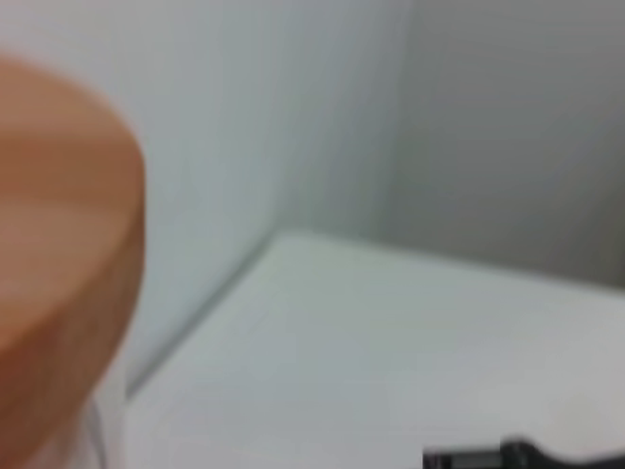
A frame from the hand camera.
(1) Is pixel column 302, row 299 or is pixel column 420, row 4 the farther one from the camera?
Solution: pixel column 420, row 4
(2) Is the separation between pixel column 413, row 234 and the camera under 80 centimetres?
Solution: nope
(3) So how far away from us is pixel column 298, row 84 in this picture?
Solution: roughly 80.9 centimetres
